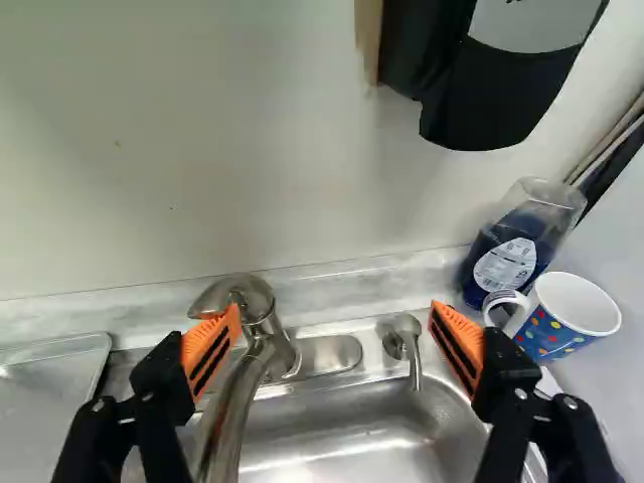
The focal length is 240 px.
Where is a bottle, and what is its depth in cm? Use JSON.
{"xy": [515, 246], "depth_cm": 30.0}
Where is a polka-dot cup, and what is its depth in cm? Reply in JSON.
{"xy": [567, 312], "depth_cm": 27.1}
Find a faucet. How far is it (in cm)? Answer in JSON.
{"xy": [224, 428], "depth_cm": 15.4}
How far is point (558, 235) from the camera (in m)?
0.276
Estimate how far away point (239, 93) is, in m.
0.209
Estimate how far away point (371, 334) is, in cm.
40.2
